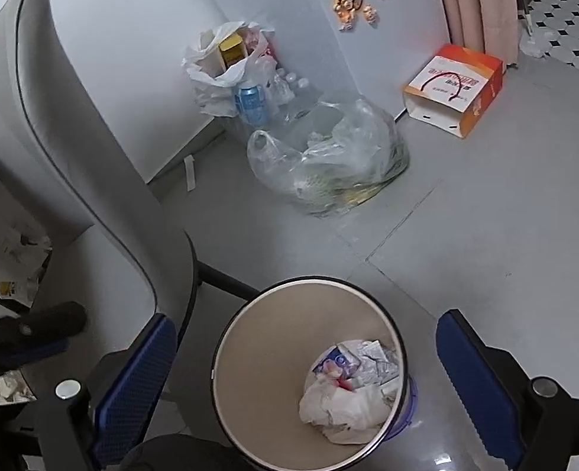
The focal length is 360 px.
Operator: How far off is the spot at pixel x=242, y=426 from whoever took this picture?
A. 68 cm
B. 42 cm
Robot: B
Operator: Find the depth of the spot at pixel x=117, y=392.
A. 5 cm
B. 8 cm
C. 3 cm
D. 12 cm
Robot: B
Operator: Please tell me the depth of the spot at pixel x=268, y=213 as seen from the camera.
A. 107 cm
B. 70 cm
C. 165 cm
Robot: A
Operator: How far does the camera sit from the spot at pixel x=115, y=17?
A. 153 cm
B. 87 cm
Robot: B
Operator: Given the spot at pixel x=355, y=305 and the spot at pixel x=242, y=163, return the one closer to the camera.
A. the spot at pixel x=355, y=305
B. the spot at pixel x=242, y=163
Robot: A
